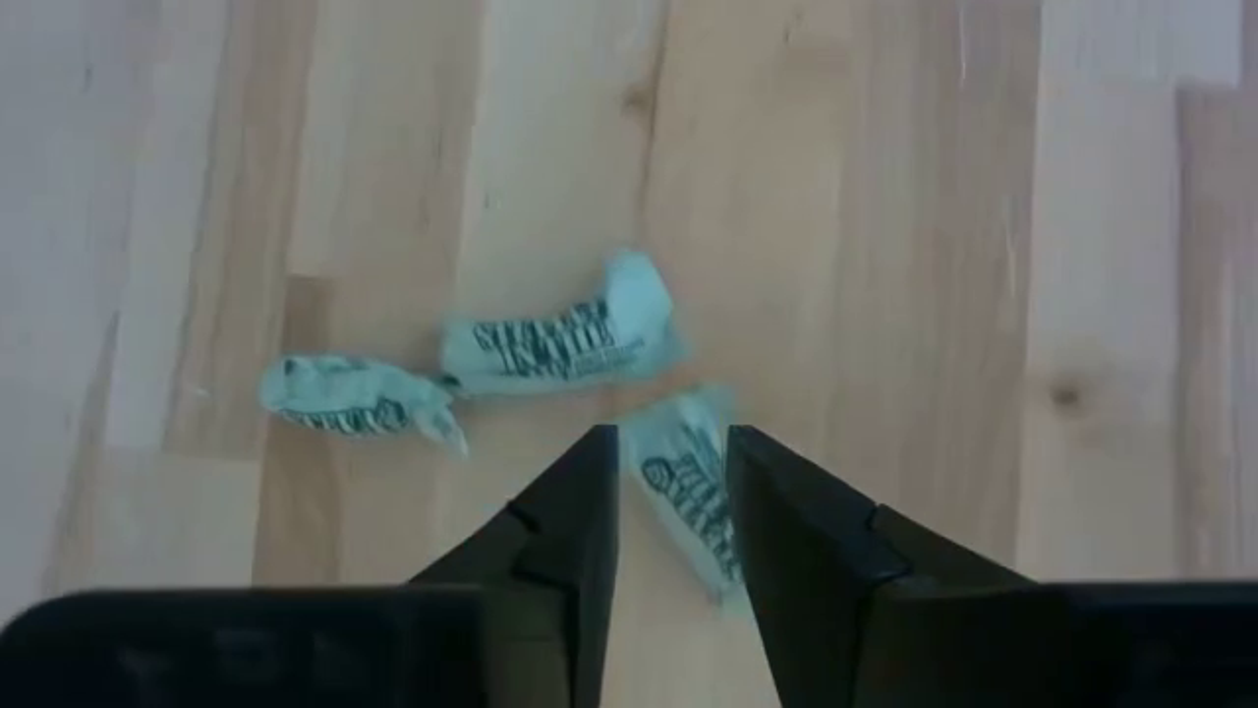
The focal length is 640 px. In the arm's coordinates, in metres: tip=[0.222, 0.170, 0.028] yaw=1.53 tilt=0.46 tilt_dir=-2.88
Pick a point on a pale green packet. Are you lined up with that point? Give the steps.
Pale green packet: at (356, 396)
Going straight down, the gripper lands at: (695, 445)
Gap right in the image ≈ -0.076 m
Gap up in the image ≈ 0.010 m
Image right, in the arm's axes = (cos(yaw), sin(yaw)) = (cos(1.53), sin(1.53)) = (0.041, 0.999)
Image up, in the arm's axes = (-sin(yaw), cos(yaw)) = (-0.999, 0.041)
Move = gap right × image right + gap up × image up = -0.076 × (0.041, 0.999) + 0.010 × (-0.999, 0.041) = (-0.013, -0.076) m
New position = tip + move = (0.222, 0.170) + (-0.013, -0.076) = (0.209, 0.094) m
Length of the move = √((-0.013)² + (-0.076)²) = 0.077 m
Lined up (within 0.02 m)? 0.077 ≥ 0.02, so no
